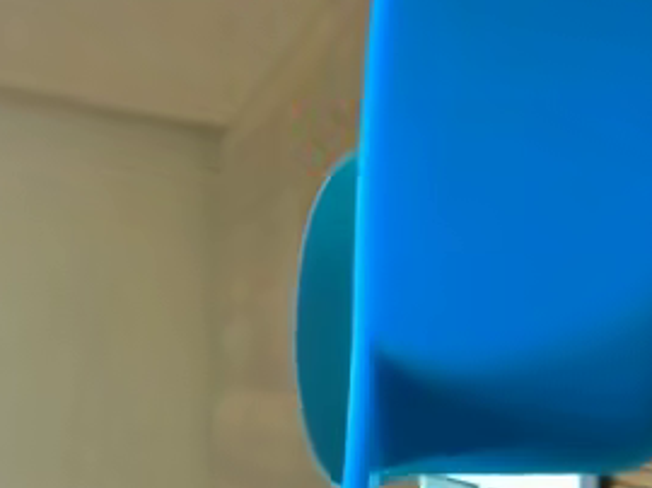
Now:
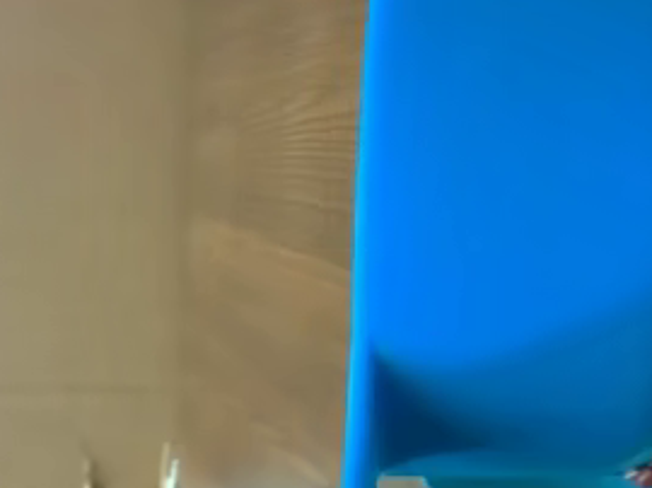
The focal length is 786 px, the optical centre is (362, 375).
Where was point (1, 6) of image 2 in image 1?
[74, 245]
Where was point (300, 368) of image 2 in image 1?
[294, 484]
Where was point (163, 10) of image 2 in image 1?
[195, 240]
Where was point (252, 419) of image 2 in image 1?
out of view
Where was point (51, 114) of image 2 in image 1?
[109, 321]
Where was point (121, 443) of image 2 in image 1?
out of view
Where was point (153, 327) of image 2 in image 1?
out of view
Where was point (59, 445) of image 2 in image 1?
out of view
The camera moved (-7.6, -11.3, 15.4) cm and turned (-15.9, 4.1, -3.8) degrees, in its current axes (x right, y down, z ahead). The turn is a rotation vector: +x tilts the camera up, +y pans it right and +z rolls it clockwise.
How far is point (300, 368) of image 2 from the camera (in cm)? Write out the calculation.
Same point in image 1: (294, 484)
Lens distortion: small
With the camera's turn undone = (294, 484) rotated by (15.9, -4.1, 3.8) degrees = (237, 258)
Shift in y = 258 - 368 = -110 px
Pixels from centre = 258 - 375 = -117 px
Depth = (focal length · move down - pixels from centre · move ahead) / shift = (786 · (-11.3) - (-117) · 15.4) / (-110) = (-8881.8 - (-1801.8)) / (-110) = -7080 / (-110) = 64.4 cm
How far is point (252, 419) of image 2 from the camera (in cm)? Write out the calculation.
Same point in image 1: out of view, so can't triangulate
Depth by eye ≈ 75.4 cm
